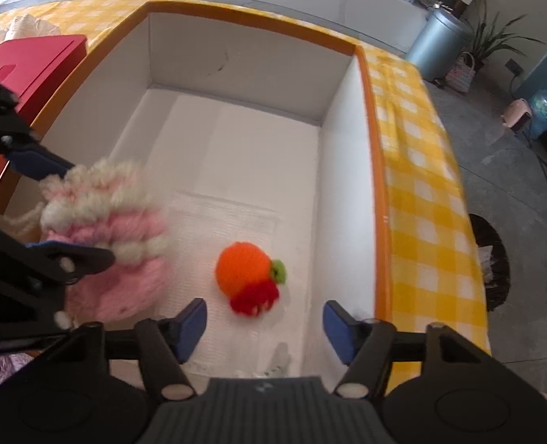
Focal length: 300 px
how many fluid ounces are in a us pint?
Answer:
16 fluid ounces
Estimate the distance between the camera and the spot @ (422, 158). Say it as you would aloud.
Answer:
Thirty-seven centimetres
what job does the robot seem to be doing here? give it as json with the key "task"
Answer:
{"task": "putting soft items into a box or taking them out"}
Estimate the depth separation of the spot @ (438, 42) relative to the spot @ (245, 270). Say it as you would aloud.
Answer:
Ninety-five centimetres
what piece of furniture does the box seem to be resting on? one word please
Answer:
table
Tell me how far into the scene the surface at (309, 34) sits, measured from the camera. Say it as you would aloud.
Answer:
Twenty-four centimetres
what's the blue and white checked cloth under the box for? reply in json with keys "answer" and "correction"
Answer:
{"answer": "it seems to be covering the table", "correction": "the checked cloth is yellow and white, not blue and white"}
